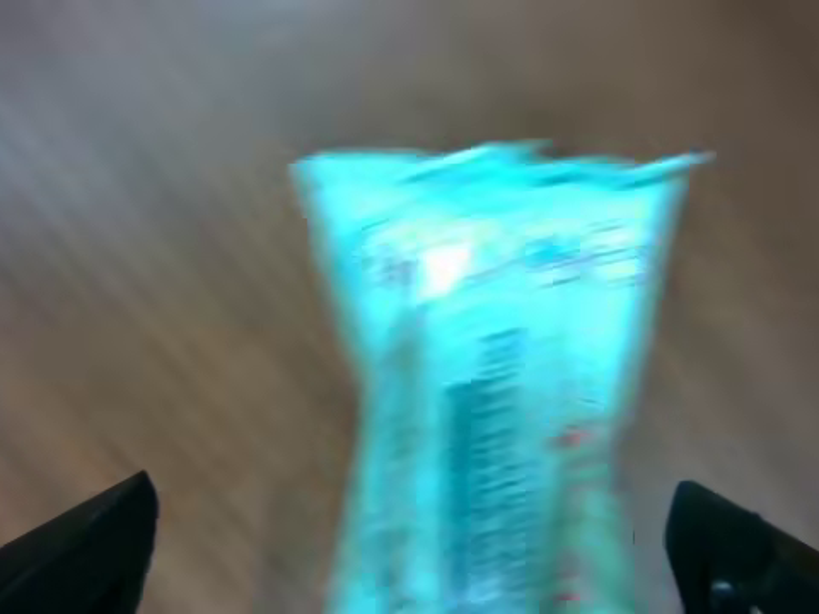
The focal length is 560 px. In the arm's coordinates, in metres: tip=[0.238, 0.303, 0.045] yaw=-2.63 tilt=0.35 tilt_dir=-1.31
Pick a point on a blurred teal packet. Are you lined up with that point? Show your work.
Blurred teal packet: at (492, 428)
Going straight down, the gripper lands at: (400, 453)
Gap right in the image ≈ 0.020 m
Gap up in the image ≈ 0.006 m
Image right, in the arm's axes = (cos(yaw), sin(yaw)) = (cos(-2.63), sin(-2.63)) = (-0.872, -0.490)
Image up, in the arm's axes = (-sin(yaw), cos(yaw)) = (0.490, -0.872)
Move = gap right × image right + gap up × image up = 0.020 × (-0.872, -0.490) + 0.006 × (0.490, -0.872) = (-0.015, -0.015) m
New position = tip + move = (0.238, 0.303) + (-0.015, -0.015) = (0.223, 0.288) m
Distance to move = √((-0.015)² + (-0.015)²) = 0.021 m
Lined up (within 0.02 m)? 0.021 ≥ 0.02, so no
